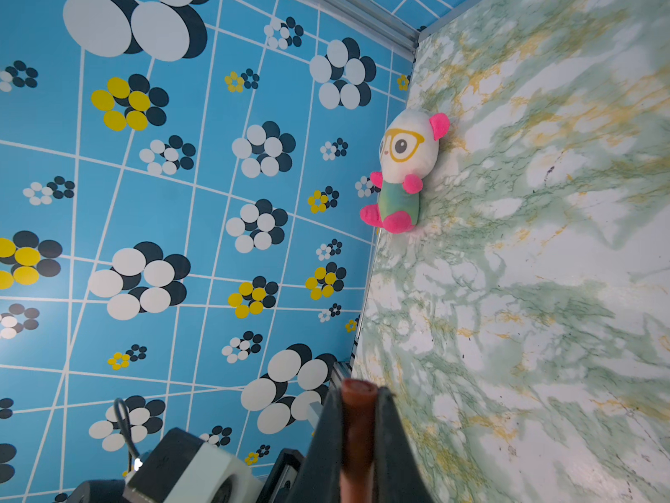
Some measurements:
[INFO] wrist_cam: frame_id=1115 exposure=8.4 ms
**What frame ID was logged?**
1115

**Is pixel <223, 62> less than 40 centimeters out from the lens? (yes/no)**
no

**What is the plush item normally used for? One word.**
Play

**What's the depth to pixel <258, 270>, in centimeters? Tell me briefly.**
59.8 centimeters from the camera.

**How much further away from here is pixel <109, 322> than the panda at pixel <404, 170>, in centimeters? Tell me briefly.**
8.5 centimeters, approximately.

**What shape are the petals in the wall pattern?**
Round or oval

**I'd like the distance from the camera to pixel <453, 270>. Answer in centimeters. Answer in a sentence.**
I'd say 40.2 centimeters.

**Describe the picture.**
A plush toy with yellow glasses and pink paws lies on a green-and-white marbled surface beside a blue tiled backdrop with a flower pattern, with part of a gripper in the foreground.

